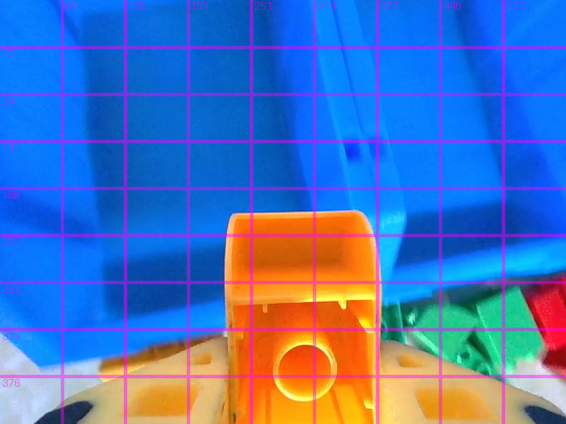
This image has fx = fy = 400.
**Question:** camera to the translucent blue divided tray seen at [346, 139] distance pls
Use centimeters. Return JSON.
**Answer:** {"value_cm": 16.4}

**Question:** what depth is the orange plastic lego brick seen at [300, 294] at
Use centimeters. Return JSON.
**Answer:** {"value_cm": 7.9}

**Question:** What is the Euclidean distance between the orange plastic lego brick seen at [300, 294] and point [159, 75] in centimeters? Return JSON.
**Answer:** {"value_cm": 24.1}

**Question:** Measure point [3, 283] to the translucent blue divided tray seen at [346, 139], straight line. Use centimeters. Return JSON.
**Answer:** {"value_cm": 14.0}

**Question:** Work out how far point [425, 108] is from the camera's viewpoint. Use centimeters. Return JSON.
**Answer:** {"value_cm": 29.2}

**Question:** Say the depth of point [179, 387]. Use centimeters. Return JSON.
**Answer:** {"value_cm": 7.2}

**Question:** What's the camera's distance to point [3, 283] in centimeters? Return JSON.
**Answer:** {"value_cm": 15.0}

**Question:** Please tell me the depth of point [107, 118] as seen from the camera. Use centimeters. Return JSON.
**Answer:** {"value_cm": 26.7}

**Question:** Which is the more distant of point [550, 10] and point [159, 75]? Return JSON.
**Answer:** {"value": "point [159, 75]"}

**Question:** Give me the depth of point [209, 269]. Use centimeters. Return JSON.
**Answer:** {"value_cm": 25.5}

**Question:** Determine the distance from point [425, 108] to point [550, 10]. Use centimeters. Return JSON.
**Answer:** {"value_cm": 9.2}

